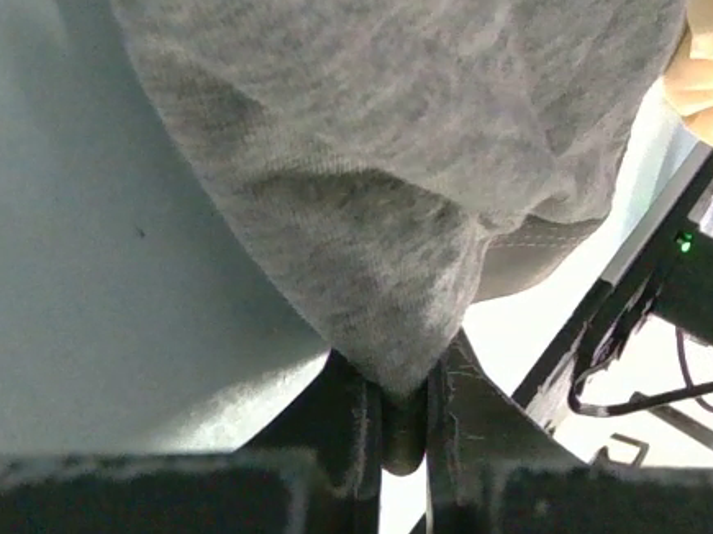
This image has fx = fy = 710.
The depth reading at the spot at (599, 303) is 15 inches.
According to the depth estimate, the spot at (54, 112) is 3 inches from the camera.
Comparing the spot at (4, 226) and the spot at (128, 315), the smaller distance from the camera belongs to the spot at (4, 226).
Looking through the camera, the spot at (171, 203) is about 4 inches away.
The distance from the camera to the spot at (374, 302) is 4 inches.
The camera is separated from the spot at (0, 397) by 3 inches.
